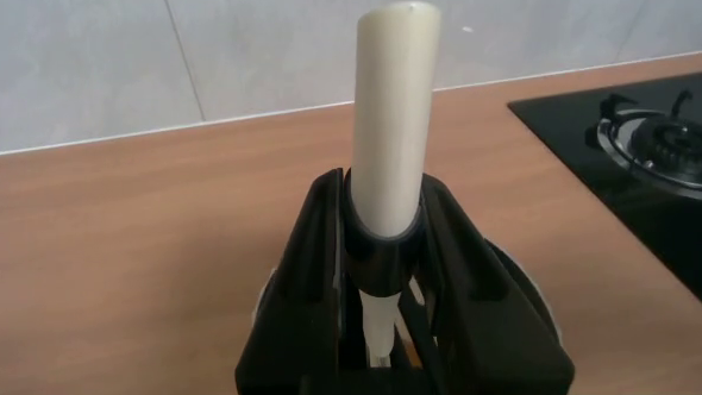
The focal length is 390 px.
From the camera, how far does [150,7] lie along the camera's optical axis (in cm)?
49.0

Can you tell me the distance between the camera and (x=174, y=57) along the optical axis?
54.6 centimetres

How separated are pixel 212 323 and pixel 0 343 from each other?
188 millimetres

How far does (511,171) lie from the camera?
1.796 feet

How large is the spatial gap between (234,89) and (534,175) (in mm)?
468

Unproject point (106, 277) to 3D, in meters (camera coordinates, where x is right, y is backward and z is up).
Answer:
(-0.256, -0.392, -0.084)

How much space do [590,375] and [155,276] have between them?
0.445 meters

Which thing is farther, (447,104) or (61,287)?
(447,104)

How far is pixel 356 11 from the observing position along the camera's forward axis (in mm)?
543

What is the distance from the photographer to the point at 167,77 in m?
0.565

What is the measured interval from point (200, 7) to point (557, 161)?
544mm

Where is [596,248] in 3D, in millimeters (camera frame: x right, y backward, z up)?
(295, -451, -61)

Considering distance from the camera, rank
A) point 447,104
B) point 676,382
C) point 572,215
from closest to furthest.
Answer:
point 676,382, point 572,215, point 447,104

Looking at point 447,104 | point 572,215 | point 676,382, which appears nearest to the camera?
point 676,382

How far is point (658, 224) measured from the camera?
431 mm

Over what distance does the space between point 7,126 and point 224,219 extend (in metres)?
0.384

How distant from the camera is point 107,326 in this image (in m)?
0.354

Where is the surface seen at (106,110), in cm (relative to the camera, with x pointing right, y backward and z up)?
(-37.1, -57.2, 13.3)

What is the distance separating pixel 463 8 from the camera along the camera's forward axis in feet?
1.965

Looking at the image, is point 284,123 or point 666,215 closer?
point 666,215

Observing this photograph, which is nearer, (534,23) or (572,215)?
(572,215)

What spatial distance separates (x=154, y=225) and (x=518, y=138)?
52.6 cm

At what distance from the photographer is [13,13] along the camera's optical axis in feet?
1.493
